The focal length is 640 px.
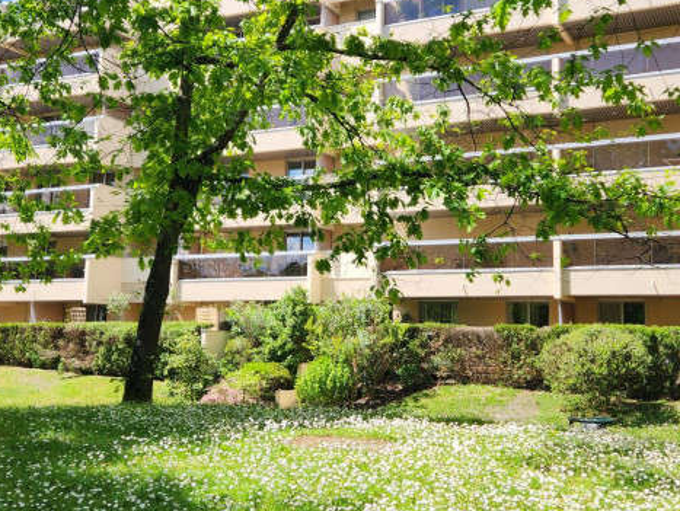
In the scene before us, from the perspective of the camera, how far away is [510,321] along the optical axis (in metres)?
30.3

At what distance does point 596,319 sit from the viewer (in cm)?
2934

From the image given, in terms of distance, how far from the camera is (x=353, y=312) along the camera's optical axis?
2228 centimetres

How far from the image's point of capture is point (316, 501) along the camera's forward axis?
266 inches

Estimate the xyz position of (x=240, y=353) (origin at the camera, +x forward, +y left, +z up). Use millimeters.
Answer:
(24575, 3768, -3697)

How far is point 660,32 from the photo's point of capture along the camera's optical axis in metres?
29.1

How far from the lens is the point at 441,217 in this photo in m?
31.9

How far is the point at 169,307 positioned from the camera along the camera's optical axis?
34.2 m

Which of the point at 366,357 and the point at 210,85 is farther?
the point at 366,357

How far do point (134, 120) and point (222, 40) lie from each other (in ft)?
12.9

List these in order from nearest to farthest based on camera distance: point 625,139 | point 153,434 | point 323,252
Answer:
point 153,434 → point 625,139 → point 323,252

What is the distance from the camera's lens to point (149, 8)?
8.67 metres

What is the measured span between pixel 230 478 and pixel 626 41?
96.5 ft

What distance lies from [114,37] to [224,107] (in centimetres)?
265

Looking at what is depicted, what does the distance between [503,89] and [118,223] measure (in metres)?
7.03

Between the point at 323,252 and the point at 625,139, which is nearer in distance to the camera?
the point at 625,139

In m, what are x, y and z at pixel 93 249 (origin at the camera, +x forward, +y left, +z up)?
(11.53, 4.41, 0.12)

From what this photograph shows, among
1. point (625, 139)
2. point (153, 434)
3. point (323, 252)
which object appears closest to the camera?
point (153, 434)

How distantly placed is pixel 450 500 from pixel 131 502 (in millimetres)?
3350

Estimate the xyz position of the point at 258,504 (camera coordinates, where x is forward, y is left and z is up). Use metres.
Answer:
(6.72, 0.84, -2.58)

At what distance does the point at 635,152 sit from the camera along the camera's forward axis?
2686cm

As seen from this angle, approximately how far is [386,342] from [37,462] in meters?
14.5

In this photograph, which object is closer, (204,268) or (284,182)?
(284,182)
